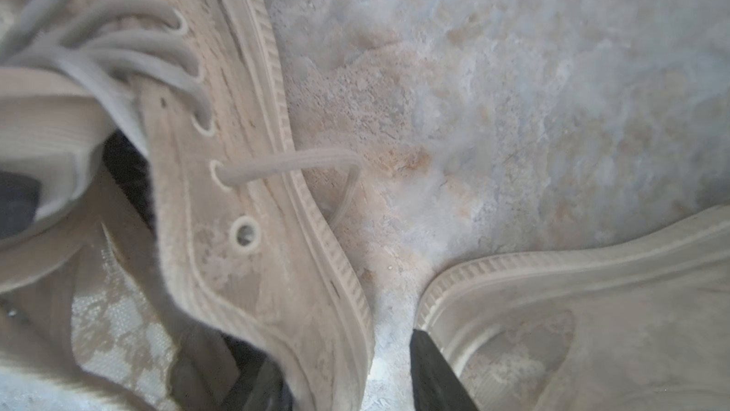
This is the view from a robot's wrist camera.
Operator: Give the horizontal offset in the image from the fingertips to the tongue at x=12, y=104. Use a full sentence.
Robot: The sideways correction needed to align the end effector with the tongue at x=12, y=104 is 0.072 m to the left.
